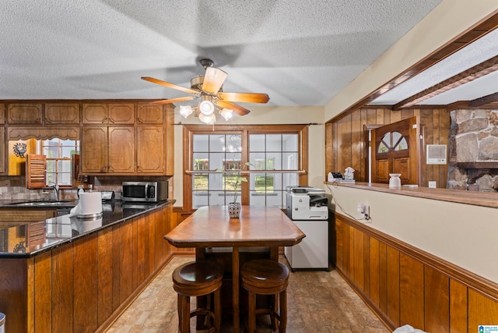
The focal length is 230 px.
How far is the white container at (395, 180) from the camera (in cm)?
215.2
